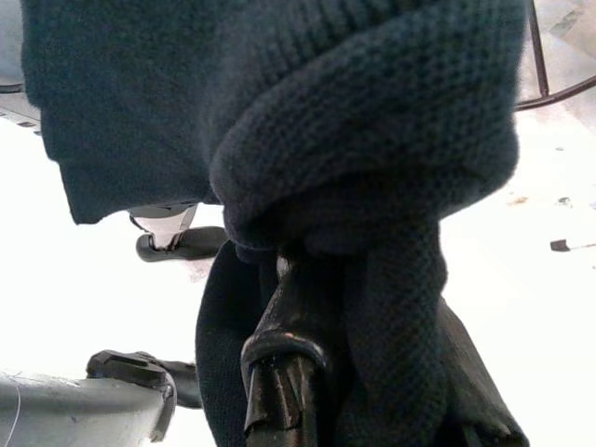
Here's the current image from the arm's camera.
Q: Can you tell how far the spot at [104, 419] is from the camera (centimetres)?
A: About 31.7 centimetres from the camera.
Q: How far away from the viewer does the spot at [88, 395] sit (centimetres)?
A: Approximately 30.9 centimetres.
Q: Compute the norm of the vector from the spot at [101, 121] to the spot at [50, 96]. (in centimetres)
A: They're about 1.2 centimetres apart.
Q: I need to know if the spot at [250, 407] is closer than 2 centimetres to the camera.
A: nope
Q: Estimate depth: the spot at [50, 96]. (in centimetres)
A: Estimated at 9.3 centimetres.
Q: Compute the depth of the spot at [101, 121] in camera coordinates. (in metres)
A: That's 0.098 metres.
